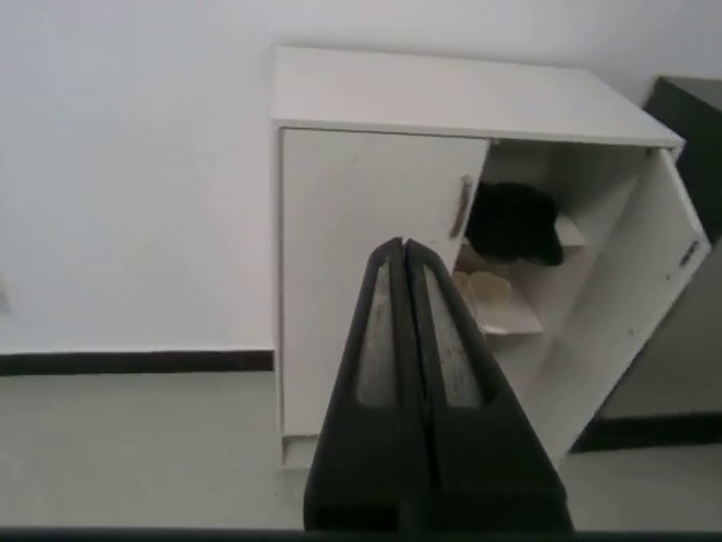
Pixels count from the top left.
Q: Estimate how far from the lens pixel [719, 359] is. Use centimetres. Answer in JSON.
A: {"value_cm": 96}
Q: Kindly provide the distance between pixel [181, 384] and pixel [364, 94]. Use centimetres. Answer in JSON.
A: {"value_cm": 83}
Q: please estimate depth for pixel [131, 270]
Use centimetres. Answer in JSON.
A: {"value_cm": 98}
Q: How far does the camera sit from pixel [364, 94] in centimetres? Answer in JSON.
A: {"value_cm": 61}
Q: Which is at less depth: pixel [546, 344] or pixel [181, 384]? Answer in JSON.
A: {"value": "pixel [546, 344]"}
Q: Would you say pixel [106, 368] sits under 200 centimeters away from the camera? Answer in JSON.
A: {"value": true}
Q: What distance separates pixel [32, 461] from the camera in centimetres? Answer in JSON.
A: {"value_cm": 98}
